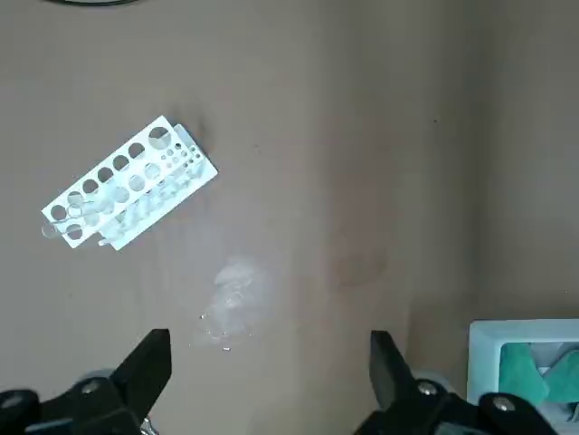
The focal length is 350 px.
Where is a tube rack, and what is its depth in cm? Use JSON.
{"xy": [127, 183], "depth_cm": 48.8}
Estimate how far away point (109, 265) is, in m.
0.604
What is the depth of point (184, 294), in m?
0.614
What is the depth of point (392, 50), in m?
0.558
